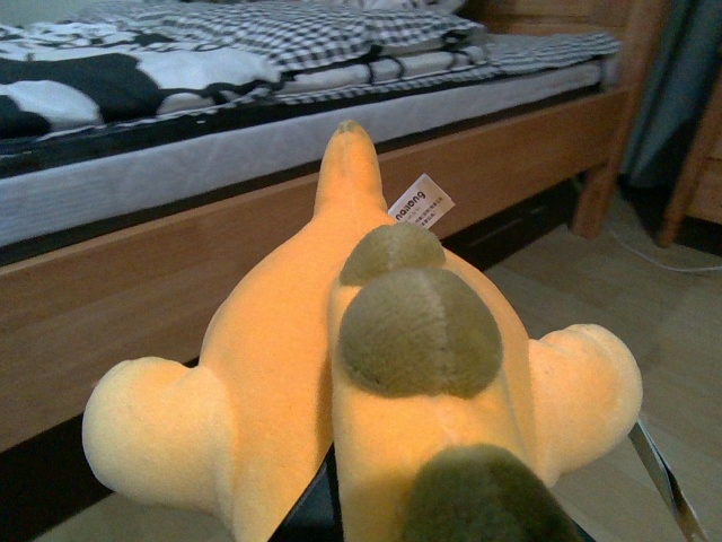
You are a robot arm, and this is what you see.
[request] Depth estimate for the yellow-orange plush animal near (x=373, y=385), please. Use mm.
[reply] 64 millimetres
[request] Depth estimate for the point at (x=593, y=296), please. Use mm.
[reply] 1204 millimetres
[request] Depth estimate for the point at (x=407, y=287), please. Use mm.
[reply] 66 millimetres
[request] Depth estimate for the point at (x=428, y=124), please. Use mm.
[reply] 676 millimetres
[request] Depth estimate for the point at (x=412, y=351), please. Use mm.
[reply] 61 millimetres
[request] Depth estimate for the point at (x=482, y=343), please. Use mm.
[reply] 64 millimetres
